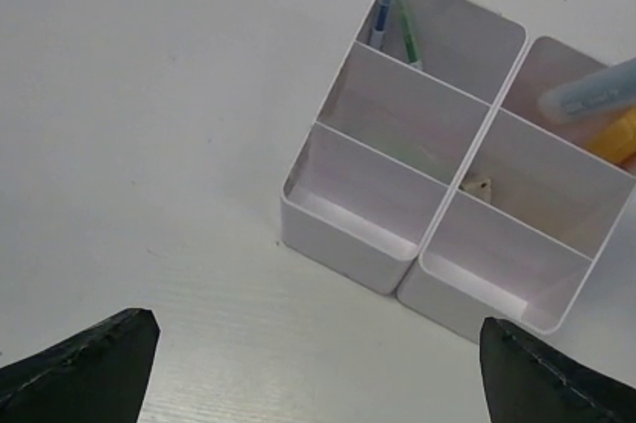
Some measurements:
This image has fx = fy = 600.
Q1. from the fingertips, is the translucent whitish divided plastic box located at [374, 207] under 20 cm away
Format: JSON
A1. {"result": false}

Q2. How far must the arm move sideways so the gripper is aligned with the green marker, in cm? A rough figure will do. Format: JSON Count right as positive.
A2. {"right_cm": 4}

Q3. Would the green marker remain out ahead of the end effector after it moves 12 cm forward? Format: JSON
A3. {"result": true}

